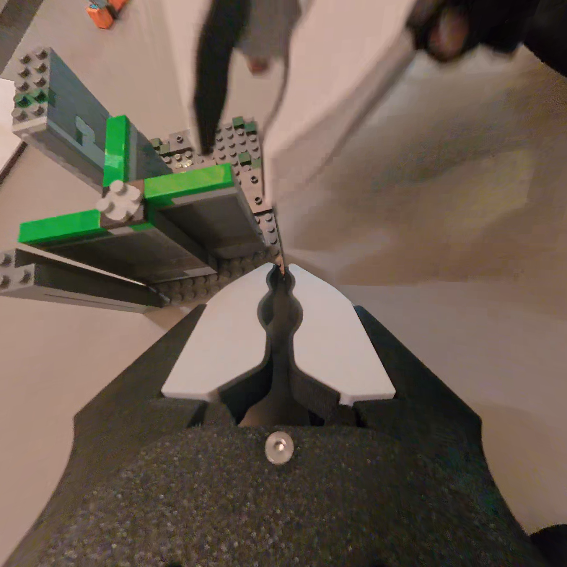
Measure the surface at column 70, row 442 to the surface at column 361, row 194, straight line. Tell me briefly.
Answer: I get 235 mm.
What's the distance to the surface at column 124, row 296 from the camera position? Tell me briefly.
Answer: Roughly 123 mm.
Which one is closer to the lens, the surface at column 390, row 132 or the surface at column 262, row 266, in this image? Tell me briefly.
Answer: The surface at column 262, row 266, I think.
